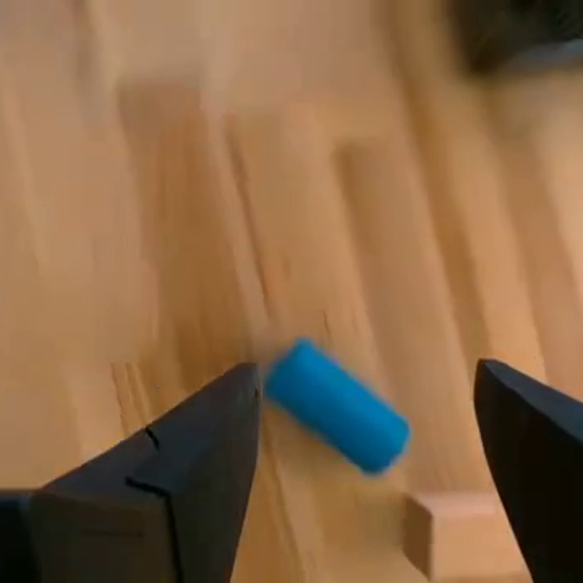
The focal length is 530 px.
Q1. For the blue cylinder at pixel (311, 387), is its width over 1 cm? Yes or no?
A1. yes

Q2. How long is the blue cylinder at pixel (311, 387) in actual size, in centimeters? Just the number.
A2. 6.7

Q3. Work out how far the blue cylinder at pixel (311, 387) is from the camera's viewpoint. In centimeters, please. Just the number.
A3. 22.3

